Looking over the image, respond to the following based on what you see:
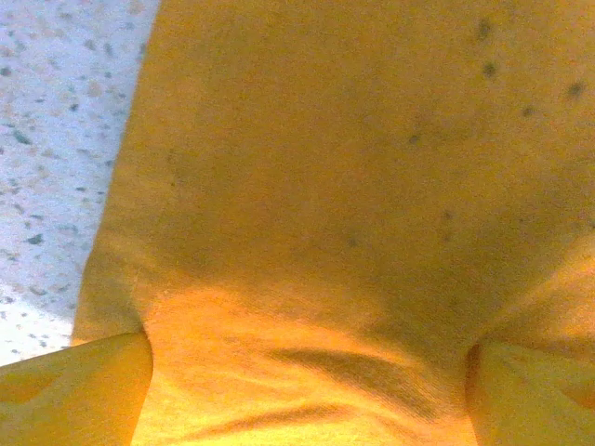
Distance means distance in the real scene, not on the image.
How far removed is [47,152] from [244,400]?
0.08m

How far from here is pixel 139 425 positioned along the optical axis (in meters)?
0.11

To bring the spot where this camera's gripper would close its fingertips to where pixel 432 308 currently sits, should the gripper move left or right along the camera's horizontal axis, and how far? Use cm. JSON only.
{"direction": "right", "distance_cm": 3.1}

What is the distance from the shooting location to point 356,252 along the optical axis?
8.4 cm

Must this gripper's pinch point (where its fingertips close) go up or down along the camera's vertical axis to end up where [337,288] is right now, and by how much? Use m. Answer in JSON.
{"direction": "up", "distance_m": 0.018}

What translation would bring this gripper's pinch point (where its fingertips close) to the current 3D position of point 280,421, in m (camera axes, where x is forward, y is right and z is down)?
(0.011, -0.006, 0.023)

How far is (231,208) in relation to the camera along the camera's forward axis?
0.271 feet

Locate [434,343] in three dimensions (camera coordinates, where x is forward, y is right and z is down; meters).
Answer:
(0.089, 0.034, 0.030)

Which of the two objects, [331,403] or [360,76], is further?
[331,403]

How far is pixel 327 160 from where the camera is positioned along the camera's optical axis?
3.04 inches

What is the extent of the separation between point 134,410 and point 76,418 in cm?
2.3

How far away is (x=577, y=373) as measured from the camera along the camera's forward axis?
70mm

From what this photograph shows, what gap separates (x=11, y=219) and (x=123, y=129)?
4.0cm

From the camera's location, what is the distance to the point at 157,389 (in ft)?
0.34

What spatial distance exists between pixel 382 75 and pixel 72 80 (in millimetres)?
65

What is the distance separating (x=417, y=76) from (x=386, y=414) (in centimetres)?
8.5

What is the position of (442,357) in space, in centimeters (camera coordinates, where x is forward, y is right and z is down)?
(9.0, 3.6, 3.4)

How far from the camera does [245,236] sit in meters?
0.08

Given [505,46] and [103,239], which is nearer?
[505,46]

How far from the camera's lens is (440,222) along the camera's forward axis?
0.263 feet

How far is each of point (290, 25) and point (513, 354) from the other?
8.2 centimetres

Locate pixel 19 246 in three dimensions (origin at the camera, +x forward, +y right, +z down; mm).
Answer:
(93, -72, 6)

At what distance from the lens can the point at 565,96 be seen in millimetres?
69

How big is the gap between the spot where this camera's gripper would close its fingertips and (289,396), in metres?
0.02
